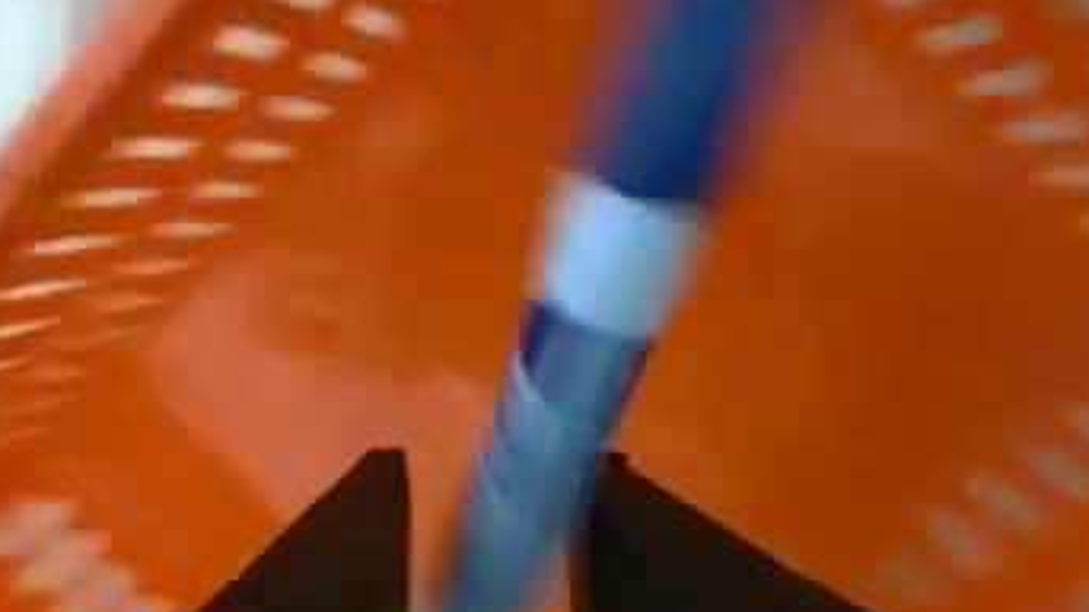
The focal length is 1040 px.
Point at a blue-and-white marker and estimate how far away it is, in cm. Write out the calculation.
Location: (635, 205)
Edge pixels: (541, 283), (660, 329)
Span in the image = √((660 − 541)² + (329 − 283)²) = 128 px
Physical span ≈ 1.0 cm
Distance = focal length × physical span ÷ span in the image = 1040 × 1.0 ÷ 128 = 8.1 cm
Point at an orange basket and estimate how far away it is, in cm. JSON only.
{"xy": [1033, 361], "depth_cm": 13.0}
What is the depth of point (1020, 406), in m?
0.130
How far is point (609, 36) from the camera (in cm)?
16.5
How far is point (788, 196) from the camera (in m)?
0.151
